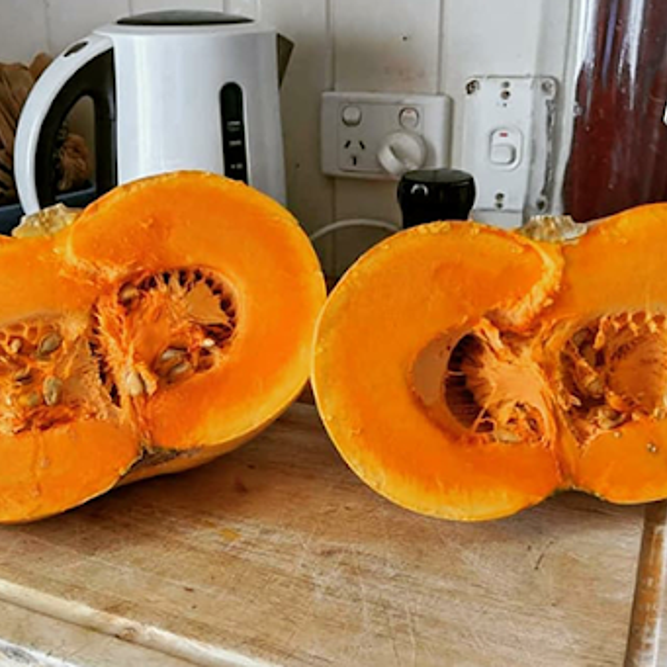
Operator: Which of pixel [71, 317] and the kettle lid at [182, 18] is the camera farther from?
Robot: the kettle lid at [182, 18]
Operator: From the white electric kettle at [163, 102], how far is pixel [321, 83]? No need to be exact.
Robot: 7 in
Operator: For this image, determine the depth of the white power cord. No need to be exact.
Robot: 47 in
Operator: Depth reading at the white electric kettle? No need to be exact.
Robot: 41 in
